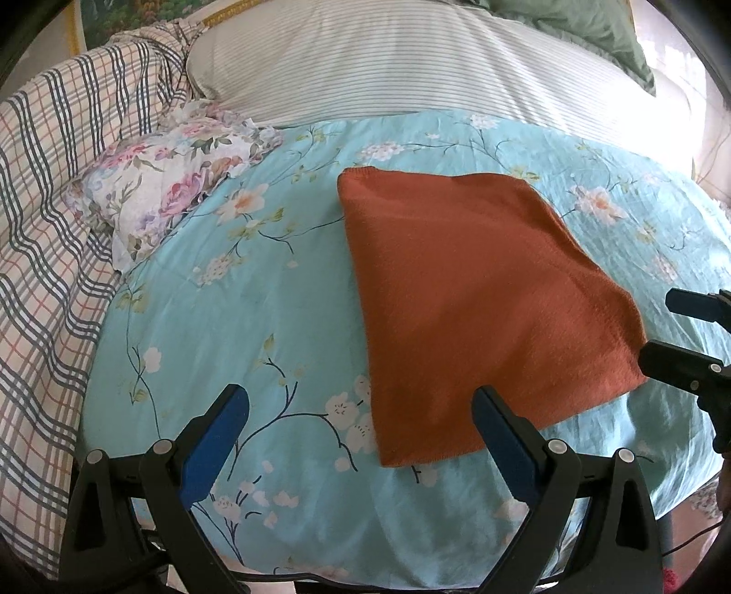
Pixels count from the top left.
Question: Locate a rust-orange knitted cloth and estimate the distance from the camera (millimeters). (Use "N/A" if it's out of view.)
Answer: x=480, y=302, 191 millimeters

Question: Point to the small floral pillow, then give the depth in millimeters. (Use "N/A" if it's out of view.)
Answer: x=169, y=183, 363 millimeters

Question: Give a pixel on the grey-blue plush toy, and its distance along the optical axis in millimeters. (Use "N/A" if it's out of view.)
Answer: N/A

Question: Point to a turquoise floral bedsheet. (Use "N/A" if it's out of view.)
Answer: x=256, y=320

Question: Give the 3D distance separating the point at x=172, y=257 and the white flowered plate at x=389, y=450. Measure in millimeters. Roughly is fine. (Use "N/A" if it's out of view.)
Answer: N/A

